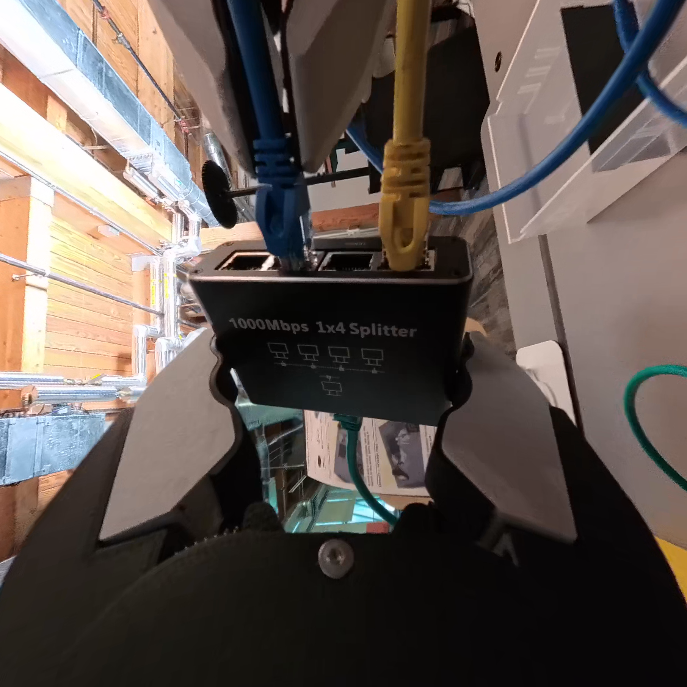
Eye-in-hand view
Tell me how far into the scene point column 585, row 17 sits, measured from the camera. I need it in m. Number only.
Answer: 0.33
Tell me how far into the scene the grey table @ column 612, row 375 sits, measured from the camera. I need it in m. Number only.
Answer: 0.41
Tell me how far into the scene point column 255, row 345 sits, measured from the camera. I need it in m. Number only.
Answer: 0.11
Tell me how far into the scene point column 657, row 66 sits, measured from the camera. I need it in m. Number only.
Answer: 0.31
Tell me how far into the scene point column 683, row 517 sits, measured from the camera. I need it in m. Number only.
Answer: 0.33
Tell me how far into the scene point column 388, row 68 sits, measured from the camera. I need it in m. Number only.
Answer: 1.08
